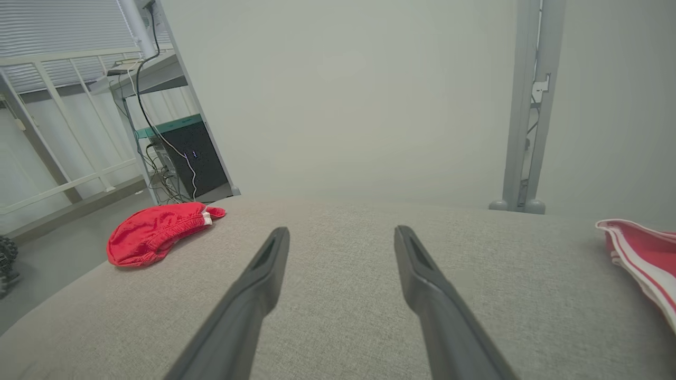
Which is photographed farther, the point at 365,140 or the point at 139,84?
the point at 139,84

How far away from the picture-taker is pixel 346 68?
649mm

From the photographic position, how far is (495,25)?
1.559 feet

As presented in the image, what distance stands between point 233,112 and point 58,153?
182.5 centimetres

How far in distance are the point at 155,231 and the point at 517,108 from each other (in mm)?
704

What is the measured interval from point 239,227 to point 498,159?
55.9 cm

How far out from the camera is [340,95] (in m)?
0.691

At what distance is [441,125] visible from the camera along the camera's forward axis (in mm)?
603

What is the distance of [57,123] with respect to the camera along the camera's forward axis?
69.46 inches

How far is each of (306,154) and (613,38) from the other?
0.726 metres

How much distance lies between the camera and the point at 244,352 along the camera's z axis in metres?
0.064

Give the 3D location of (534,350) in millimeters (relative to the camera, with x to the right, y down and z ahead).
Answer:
(137, 112, 174)

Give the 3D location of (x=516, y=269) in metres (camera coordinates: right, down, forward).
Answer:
(0.172, 0.077, 0.246)

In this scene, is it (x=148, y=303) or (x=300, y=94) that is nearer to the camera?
(x=148, y=303)

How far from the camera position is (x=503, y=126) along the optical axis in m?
0.546

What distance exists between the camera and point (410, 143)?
2.165 feet

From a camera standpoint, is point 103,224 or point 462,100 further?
point 103,224

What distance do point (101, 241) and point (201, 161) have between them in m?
0.750

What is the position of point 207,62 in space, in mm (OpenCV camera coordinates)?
(-432, -426, 862)

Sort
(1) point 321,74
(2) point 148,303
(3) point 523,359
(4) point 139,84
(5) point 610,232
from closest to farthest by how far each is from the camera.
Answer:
(3) point 523,359 → (5) point 610,232 → (2) point 148,303 → (1) point 321,74 → (4) point 139,84

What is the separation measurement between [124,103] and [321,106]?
140.7 cm

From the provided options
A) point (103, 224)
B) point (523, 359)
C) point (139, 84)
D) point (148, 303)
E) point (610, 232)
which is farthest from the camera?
point (103, 224)

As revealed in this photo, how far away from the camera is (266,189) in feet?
3.343
